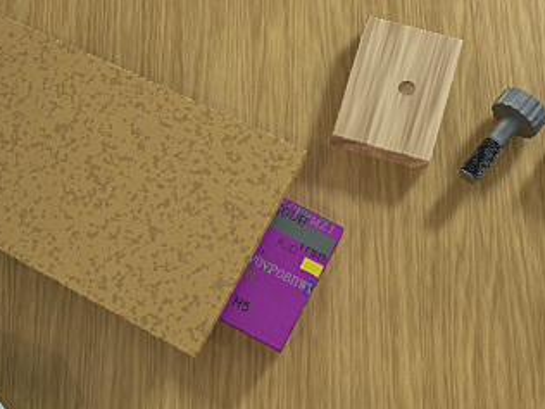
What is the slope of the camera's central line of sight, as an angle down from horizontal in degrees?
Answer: 76 deg
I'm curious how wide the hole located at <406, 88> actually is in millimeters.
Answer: 8 mm
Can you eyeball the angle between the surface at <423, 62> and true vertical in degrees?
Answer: 90 deg
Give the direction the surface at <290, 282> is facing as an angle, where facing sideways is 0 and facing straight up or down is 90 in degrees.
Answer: 90 deg
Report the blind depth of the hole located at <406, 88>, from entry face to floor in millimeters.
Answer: 3 mm
